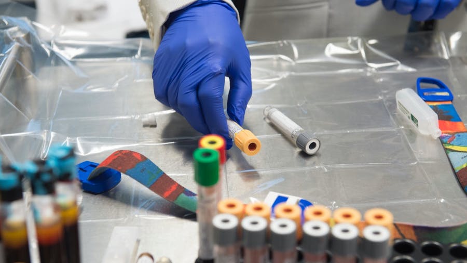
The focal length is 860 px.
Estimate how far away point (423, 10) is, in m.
0.984
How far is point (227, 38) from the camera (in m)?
0.847
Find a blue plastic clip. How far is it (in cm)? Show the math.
Location: (98, 180)
Endpoints: (78, 172), (118, 183)
Apparent span = sqrt((118 - 78)^2 + (183 - 172)^2) = 41 px
Actual span ≈ 3.8 cm
Distance from the camera = focal length * actual span / apparent span = 860 * 3.8 / 41 = 79.7 cm
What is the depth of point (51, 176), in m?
0.585
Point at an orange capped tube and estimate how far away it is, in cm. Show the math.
Location: (244, 139)
Endpoints: (227, 122), (258, 152)
Apparent span = sqrt((258 - 227)^2 + (152 - 122)^2) = 43 px
Actual span ≈ 4.1 cm
Distance from the camera = focal length * actual span / apparent span = 860 * 4.1 / 43 = 82.0 cm
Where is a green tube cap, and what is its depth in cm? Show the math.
Location: (206, 166)
Endpoints: (205, 148), (207, 186)
Apparent span = sqrt((207 - 205)^2 + (186 - 148)^2) = 38 px
Actual span ≈ 2.7 cm
Distance from the camera = focal length * actual span / apparent span = 860 * 2.7 / 38 = 61.1 cm
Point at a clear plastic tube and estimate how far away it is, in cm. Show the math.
Location: (206, 220)
Endpoints: (205, 259), (206, 186)
Apparent span = sqrt((206 - 205)^2 + (259 - 186)^2) = 73 px
Actual span ≈ 5.4 cm
Distance from the camera = focal length * actual span / apparent span = 860 * 5.4 / 73 = 63.6 cm
